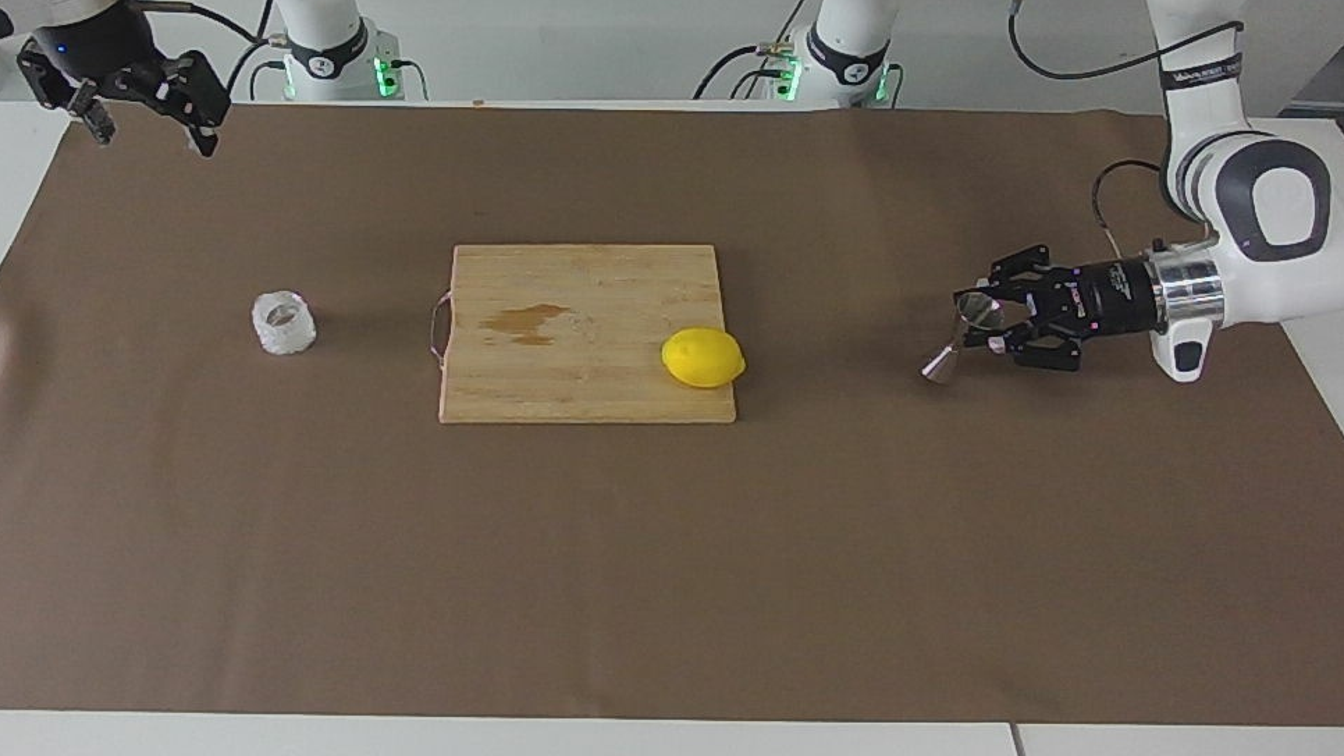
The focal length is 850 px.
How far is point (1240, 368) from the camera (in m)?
1.013
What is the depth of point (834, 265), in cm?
108.9
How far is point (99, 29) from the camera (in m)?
0.590
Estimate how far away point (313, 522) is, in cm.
88.5
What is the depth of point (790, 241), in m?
1.112
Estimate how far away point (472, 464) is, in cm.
92.4
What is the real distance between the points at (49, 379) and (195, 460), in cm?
21.4
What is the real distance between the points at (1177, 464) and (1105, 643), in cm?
23.8
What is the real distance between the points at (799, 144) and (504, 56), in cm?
94.1
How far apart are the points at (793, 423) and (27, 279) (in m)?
0.943
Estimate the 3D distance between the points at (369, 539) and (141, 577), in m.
0.225
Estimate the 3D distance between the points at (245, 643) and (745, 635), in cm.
48.0
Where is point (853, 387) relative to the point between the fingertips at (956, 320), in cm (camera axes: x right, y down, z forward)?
-8.4, 8.2, 7.7
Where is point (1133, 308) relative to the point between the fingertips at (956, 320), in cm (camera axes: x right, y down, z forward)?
13.1, -1.8, -8.8
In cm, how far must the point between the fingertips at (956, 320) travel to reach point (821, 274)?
19.8
